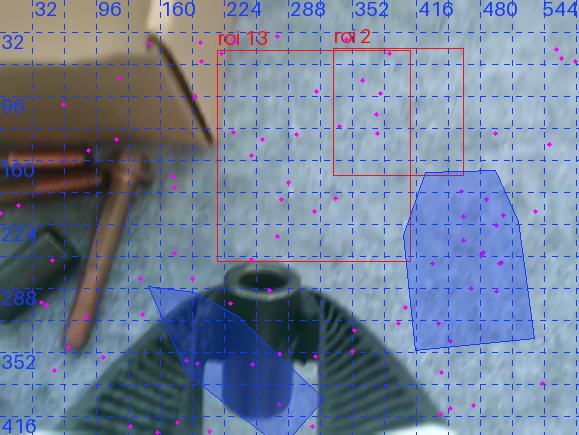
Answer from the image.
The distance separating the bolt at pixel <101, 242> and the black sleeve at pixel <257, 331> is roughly 9 cm.
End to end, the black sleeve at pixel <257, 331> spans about 4 cm.
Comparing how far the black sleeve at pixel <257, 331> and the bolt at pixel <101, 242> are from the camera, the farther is the bolt.
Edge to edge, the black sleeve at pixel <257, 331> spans 2 cm.
